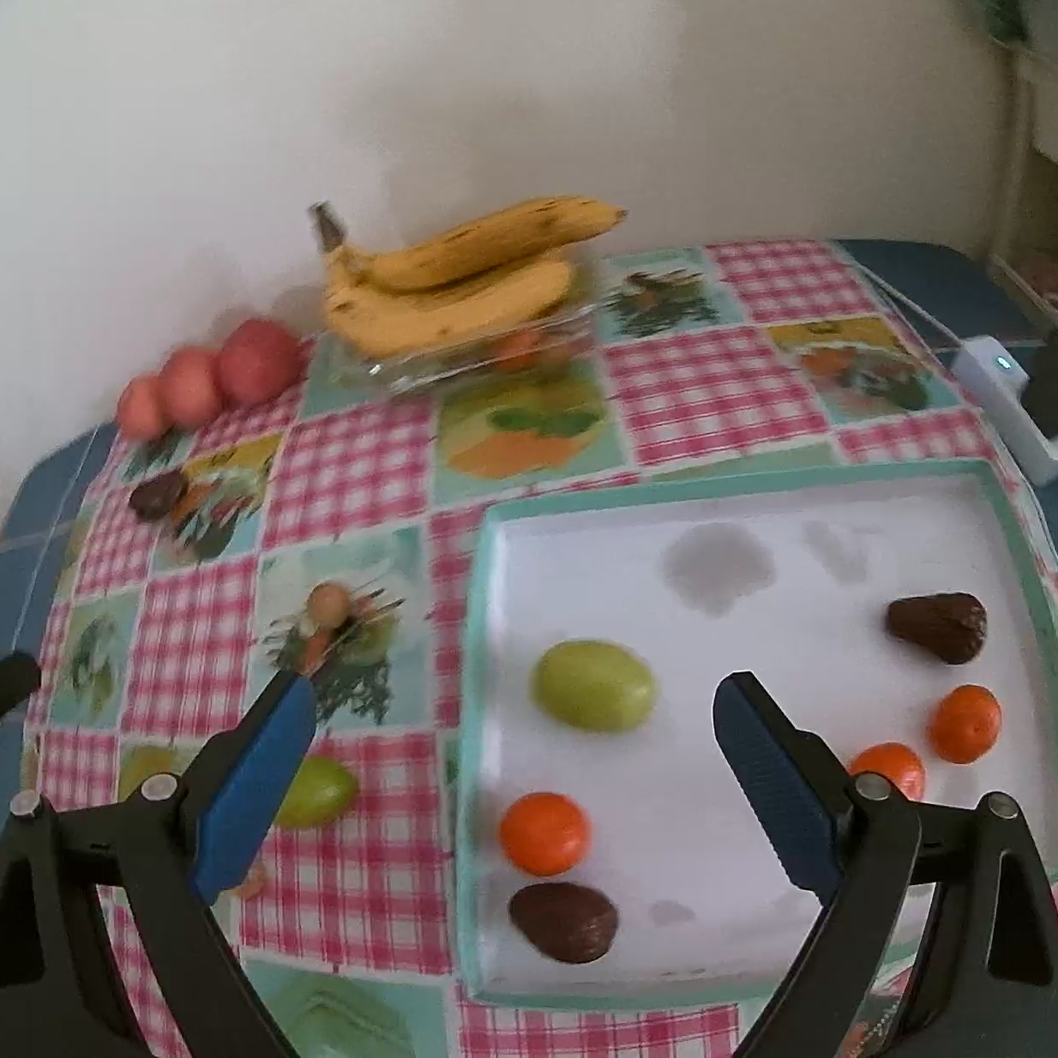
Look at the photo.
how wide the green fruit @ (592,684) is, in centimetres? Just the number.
5.0
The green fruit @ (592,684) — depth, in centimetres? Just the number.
19.9
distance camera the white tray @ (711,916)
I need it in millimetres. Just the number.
165
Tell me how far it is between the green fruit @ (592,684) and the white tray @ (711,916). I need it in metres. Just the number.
0.118
